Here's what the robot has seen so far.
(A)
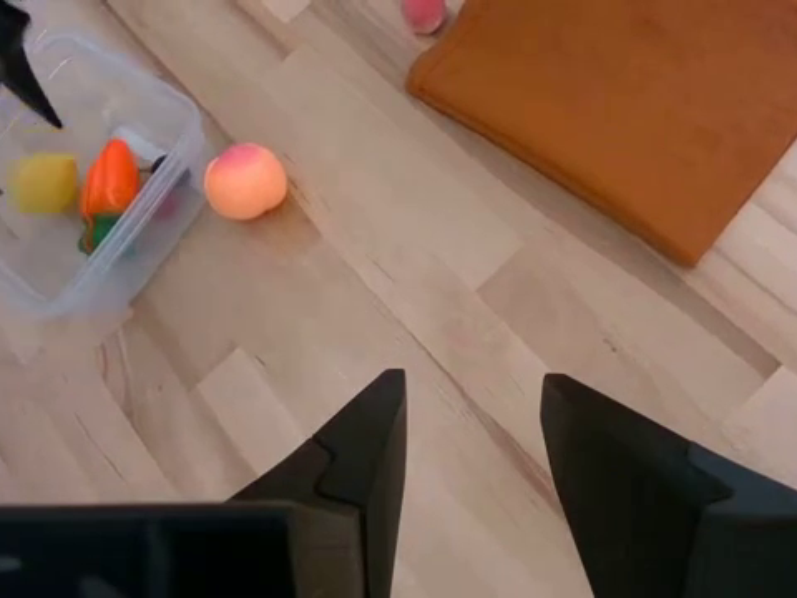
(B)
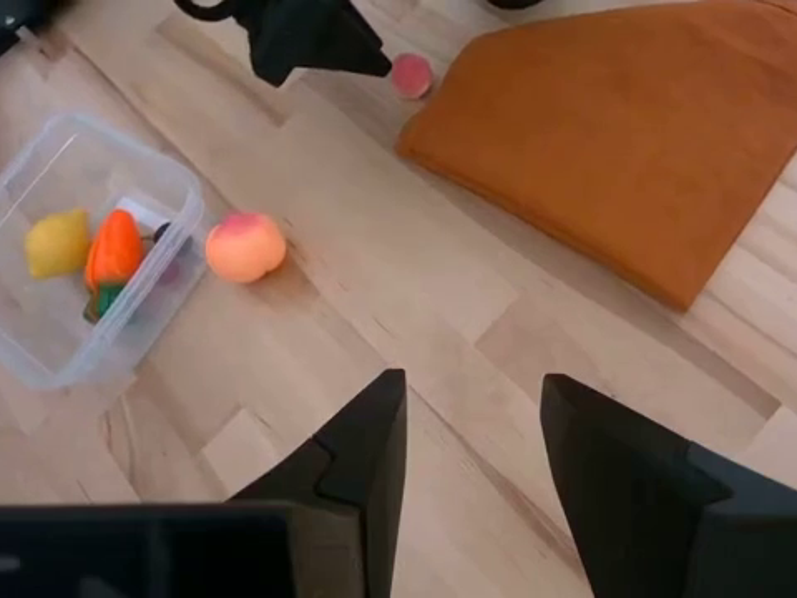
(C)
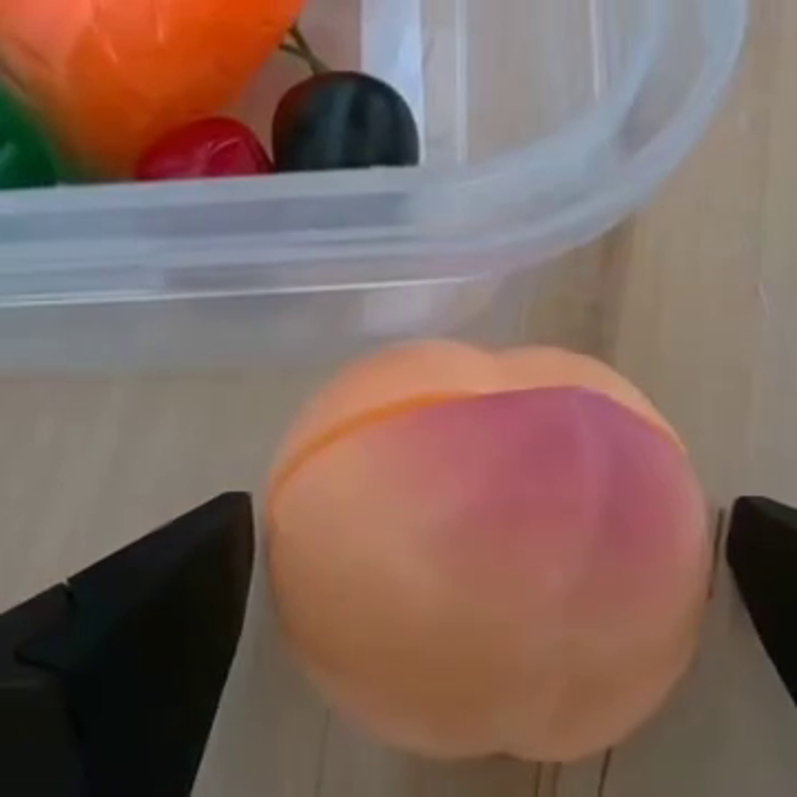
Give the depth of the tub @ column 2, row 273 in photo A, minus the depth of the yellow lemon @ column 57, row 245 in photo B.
-59 mm

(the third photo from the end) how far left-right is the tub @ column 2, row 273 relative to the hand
280 mm left

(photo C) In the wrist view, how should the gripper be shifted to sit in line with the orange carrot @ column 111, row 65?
56 mm left / 66 mm up

